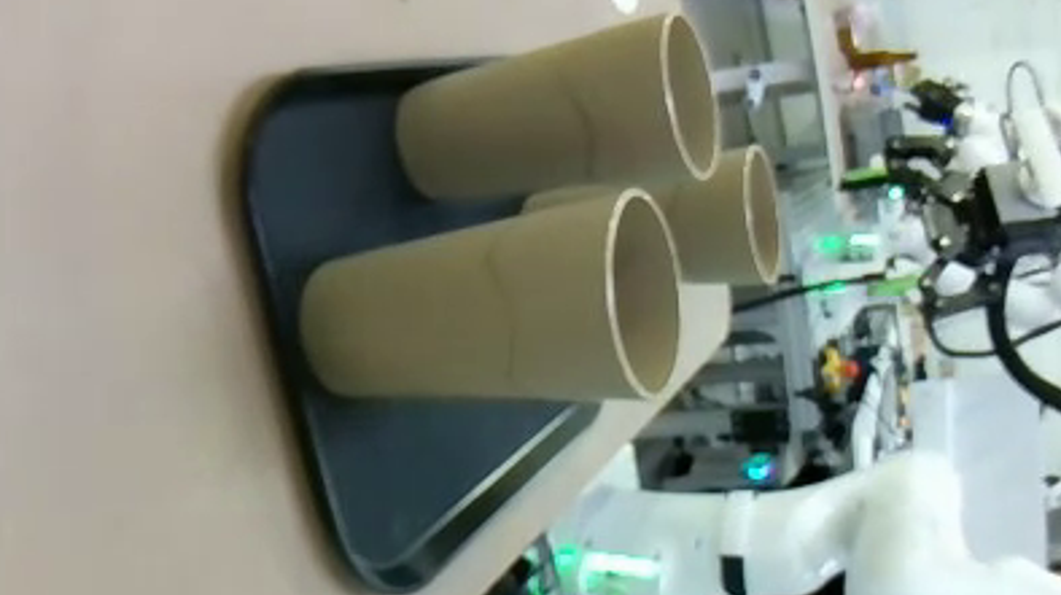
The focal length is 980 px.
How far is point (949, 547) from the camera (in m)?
0.836
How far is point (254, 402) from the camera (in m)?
0.414
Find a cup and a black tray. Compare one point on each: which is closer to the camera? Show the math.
Cup: at (609, 103), depth ≈ 44.1 cm
Black tray: at (410, 472), depth ≈ 51.6 cm
Comparison: 44.1 < 51.6
Answer: cup
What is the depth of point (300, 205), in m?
0.440
